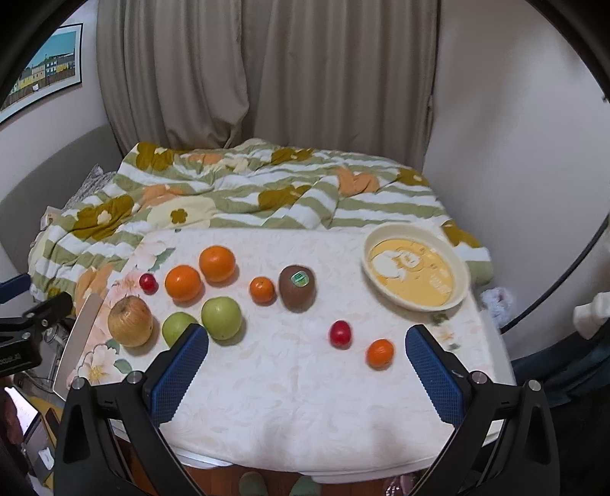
In this picture, how far from the camera is the brown kiwi @ [297, 288]? Measure in centimeters.
31

How far is the worktop @ [305, 412] from me, looking through this camera? Measure in centimeters.
22

Give the depth of the point at [241, 88] relative to the camera. Measure in centimeters.
100

Which is nearer in depth, the point at [124, 282] or the point at [429, 404]?
point at [429, 404]

For my depth test, please say which of the point at [148, 140] and the point at [187, 341] is the farther object.
point at [148, 140]

